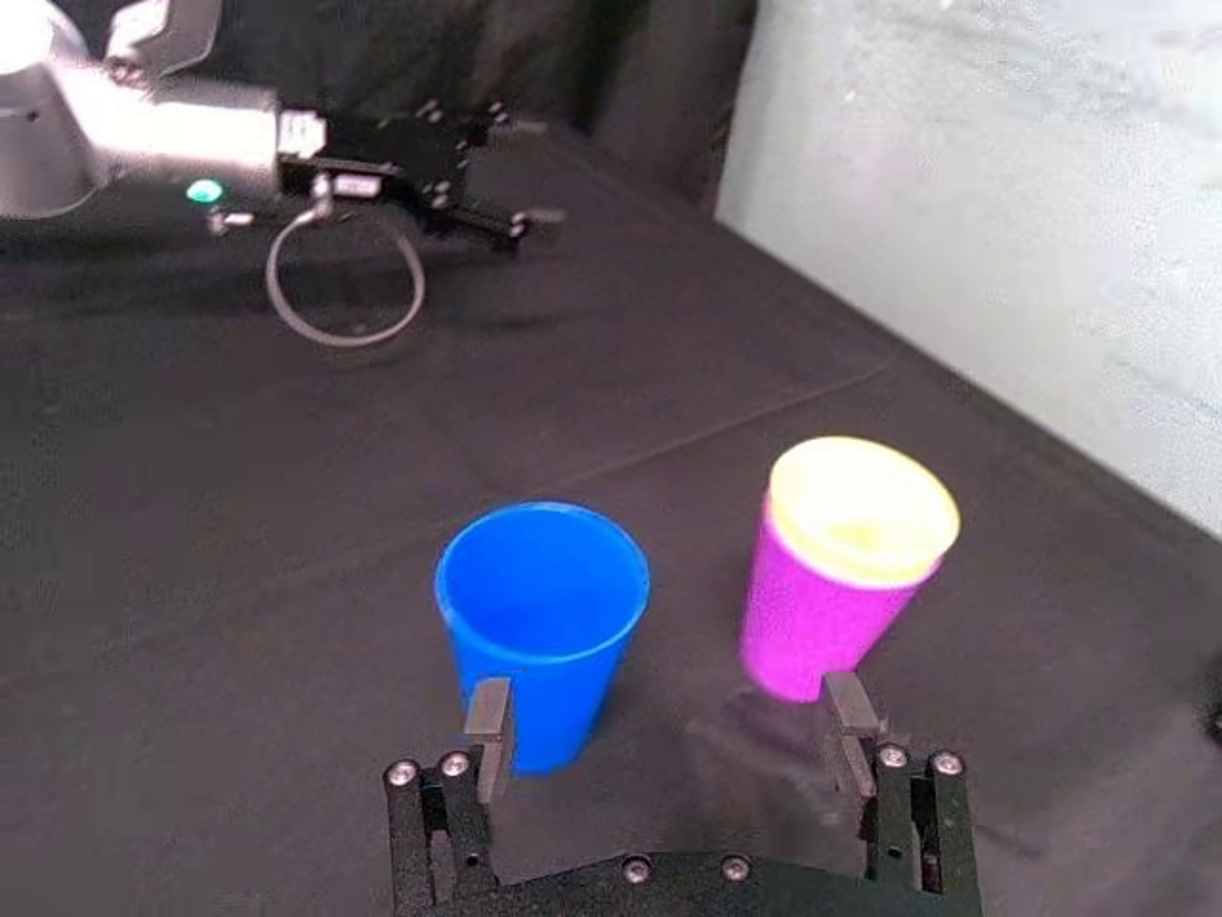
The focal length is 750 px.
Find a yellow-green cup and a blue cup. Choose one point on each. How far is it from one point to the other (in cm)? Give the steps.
Yellow-green cup: at (862, 514), depth ≈ 25.7 cm
Blue cup: at (547, 621), depth ≈ 28.3 cm
Difference in the image plane ≈ 11.8 cm
Depth difference = 28.3 − 25.7 = 2.6 cm
Total distance = √(difference in the image plane² + depth difference²) = √(11.8² + 2.6²) = 12.1 cm
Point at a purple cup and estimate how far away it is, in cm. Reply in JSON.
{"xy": [812, 625], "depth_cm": 26.4}
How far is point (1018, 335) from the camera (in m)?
0.751
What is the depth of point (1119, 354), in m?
0.674
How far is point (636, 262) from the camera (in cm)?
59.7
